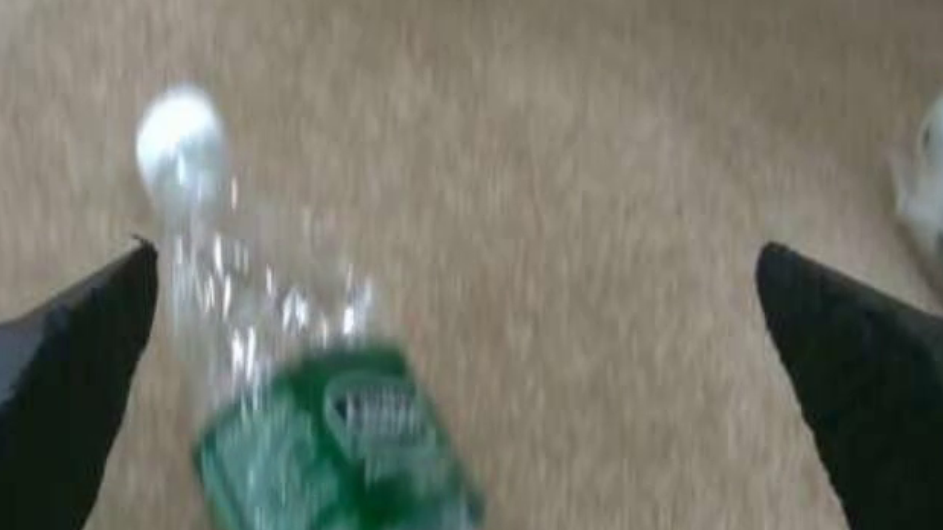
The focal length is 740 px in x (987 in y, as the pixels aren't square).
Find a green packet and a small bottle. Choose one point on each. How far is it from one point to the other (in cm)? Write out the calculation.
Green packet: at (331, 460), depth ~ 21.1 cm
Small bottle: at (346, 506), depth ~ 20.6 cm
Difference across the image ~ 1.0 cm
Depth difference = 21.1 - 20.6 = 0.5 cm
Total distance = sqrt(difference across the image**2 + depth difference**2) = sqrt(1.0**2 + 0.5**2) = 1.1 cm
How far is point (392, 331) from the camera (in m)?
0.291
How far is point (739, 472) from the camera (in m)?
0.303
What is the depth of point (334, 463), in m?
0.210
